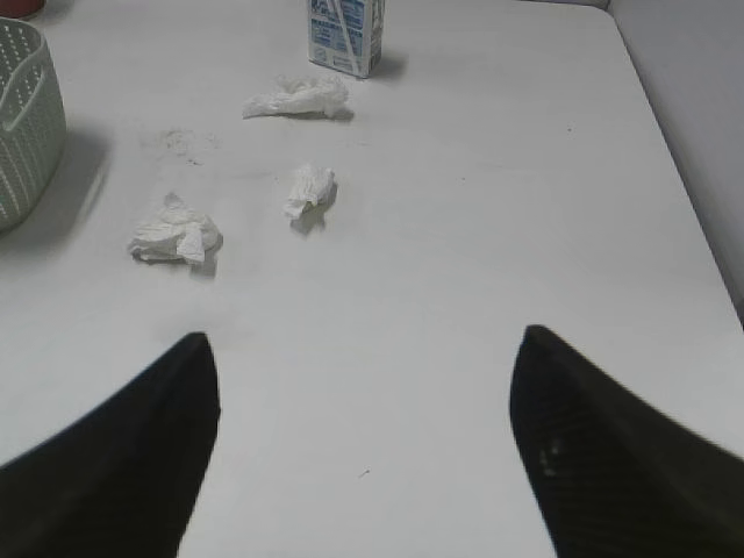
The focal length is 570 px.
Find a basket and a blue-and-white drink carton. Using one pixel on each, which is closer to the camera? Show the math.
Basket: pixel (28, 140), depth: about 39.4 cm
Blue-and-white drink carton: pixel (345, 33), depth: about 52.0 cm
Compare the depths: 39.4 < 52.0
Closer to the camera: basket
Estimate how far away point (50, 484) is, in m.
0.069
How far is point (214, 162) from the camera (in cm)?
48.2
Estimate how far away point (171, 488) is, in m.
0.095
